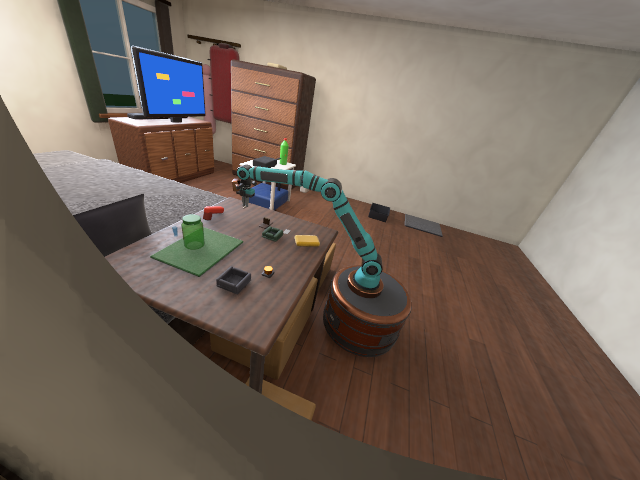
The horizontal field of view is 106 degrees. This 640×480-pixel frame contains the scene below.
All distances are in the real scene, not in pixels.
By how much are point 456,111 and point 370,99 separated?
49.74 inches

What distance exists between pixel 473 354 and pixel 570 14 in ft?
10.626

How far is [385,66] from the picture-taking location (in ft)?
11.498

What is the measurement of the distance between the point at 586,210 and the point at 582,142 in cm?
101.2

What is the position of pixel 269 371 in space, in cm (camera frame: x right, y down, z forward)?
(-31.3, 81.6, 149.2)

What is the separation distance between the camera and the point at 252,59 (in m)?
4.018

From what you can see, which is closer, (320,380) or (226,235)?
(226,235)

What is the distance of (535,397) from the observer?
5.691ft

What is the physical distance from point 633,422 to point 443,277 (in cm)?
161.1

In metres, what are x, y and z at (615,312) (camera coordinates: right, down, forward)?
(2.786, 0.683, 2.265)

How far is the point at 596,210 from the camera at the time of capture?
2.805m

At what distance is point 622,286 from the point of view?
2278mm

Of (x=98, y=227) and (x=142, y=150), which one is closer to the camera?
(x=98, y=227)

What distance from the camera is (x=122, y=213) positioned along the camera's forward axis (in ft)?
4.013

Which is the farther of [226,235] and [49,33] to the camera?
[49,33]

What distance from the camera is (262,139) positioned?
397.5 cm

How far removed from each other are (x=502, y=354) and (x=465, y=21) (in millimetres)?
3681

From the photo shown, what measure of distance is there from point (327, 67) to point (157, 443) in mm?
4591

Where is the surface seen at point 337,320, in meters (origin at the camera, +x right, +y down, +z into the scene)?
(0.122, 0.561, 1.673)

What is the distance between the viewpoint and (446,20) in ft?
9.706

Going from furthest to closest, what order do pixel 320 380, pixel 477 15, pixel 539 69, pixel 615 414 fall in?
pixel 539 69 → pixel 477 15 → pixel 615 414 → pixel 320 380

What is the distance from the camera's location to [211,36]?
405.7 centimetres

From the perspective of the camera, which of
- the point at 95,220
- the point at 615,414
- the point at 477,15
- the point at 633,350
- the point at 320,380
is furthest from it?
the point at 477,15
